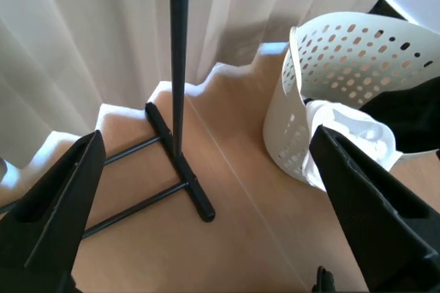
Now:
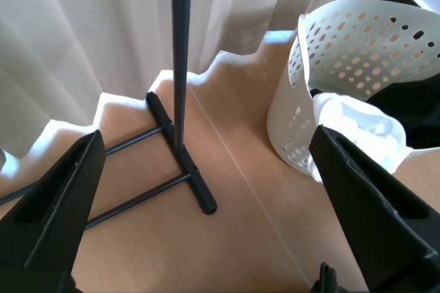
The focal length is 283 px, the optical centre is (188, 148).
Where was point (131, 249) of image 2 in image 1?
[130, 256]
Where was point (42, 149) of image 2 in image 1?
[43, 160]
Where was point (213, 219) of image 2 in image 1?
[212, 226]
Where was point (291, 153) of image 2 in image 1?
[287, 160]
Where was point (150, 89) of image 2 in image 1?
[149, 99]
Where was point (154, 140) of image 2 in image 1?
[153, 149]
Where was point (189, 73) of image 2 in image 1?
[187, 83]
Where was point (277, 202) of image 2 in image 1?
[275, 208]
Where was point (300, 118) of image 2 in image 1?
[294, 125]
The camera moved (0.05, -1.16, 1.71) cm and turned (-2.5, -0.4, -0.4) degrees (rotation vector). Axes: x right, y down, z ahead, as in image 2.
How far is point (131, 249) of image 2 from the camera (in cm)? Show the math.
In image 1: (130, 256)
Lens distortion: small
Corrected for the turn = (130, 256) rotated by (2.5, 0.4, 0.4) degrees = (132, 242)
Parallax in y = 242 - 249 = -7 px, too small to triangulate
Estimated depth ~ 74.9 cm
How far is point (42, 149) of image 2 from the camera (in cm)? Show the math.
In image 1: (43, 160)
Lens distortion: small
Corrected for the turn = (43, 160) rotated by (2.5, 0.4, 0.4) degrees = (46, 147)
Parallax in x = 46 - 42 = 4 px, too small to triangulate
Estimated depth ~ 84.5 cm
